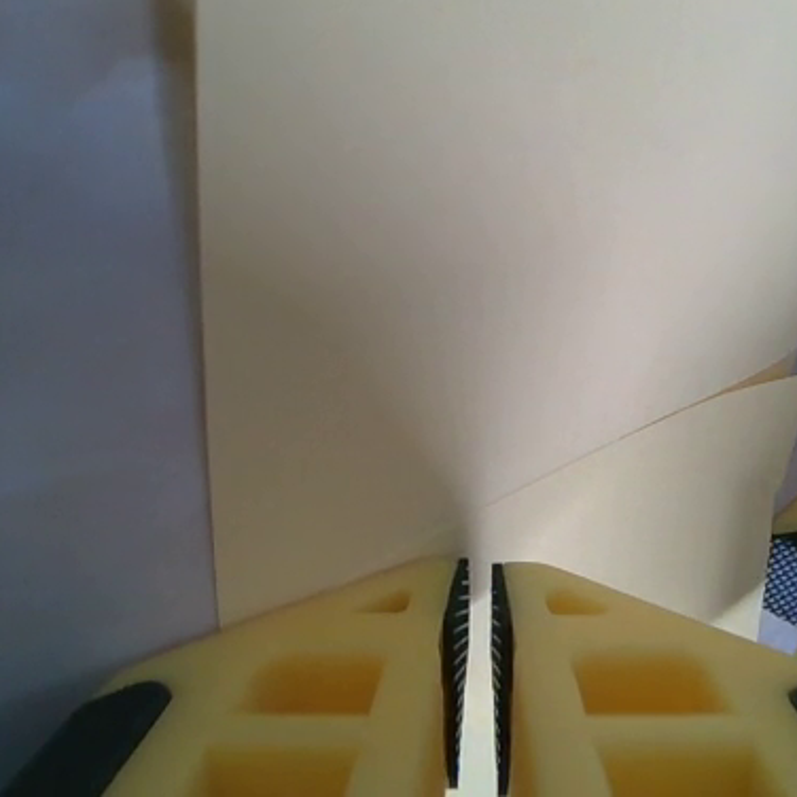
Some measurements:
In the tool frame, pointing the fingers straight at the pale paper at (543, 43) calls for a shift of 6 mm to the right and 59 mm up.
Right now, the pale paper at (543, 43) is 60 mm from the gripper tips.
